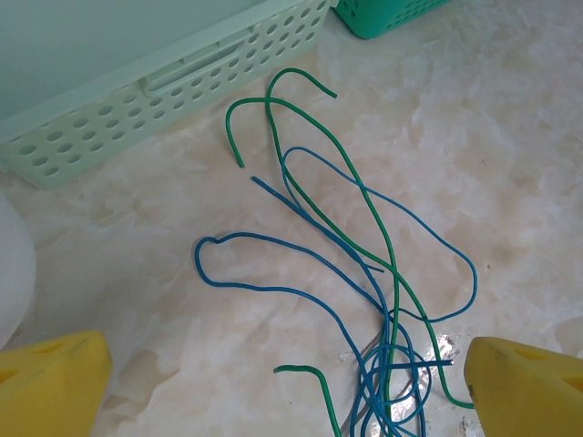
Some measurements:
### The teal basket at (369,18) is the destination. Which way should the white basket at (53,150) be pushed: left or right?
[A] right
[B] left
[A] right

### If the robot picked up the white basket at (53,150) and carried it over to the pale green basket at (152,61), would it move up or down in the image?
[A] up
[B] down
[A] up

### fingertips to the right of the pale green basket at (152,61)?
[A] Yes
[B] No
[A] Yes

